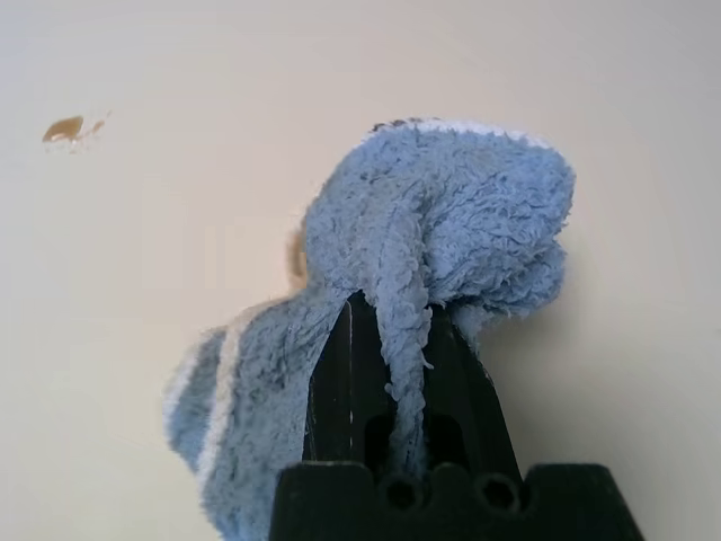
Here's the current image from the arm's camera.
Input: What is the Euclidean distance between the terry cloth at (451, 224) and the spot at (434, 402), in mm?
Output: About 48mm
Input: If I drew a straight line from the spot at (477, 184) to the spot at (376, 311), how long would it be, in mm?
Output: About 42mm
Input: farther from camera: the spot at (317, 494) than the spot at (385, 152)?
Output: No
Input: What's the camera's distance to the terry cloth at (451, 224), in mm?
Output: About 114mm
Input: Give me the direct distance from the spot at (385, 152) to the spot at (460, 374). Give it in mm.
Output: About 62mm
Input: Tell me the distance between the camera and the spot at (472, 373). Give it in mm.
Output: About 90mm
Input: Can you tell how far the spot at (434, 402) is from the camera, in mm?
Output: About 84mm
